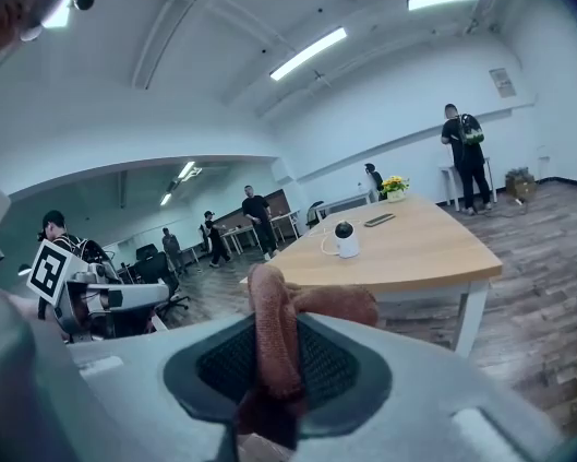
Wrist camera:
Measured from the camera, pixel (142, 241) is 467 cm away.
The camera sees pixel (435, 213) at a depth of 56 cm.
From the camera's viewpoint, the closer of pixel (371, 91) and pixel (289, 269) is pixel (289, 269).
The distance between the camera and pixel (372, 121) comes out to 262 cm.
The actual distance between pixel (142, 241) and pixel (435, 213) is close to 713 cm.
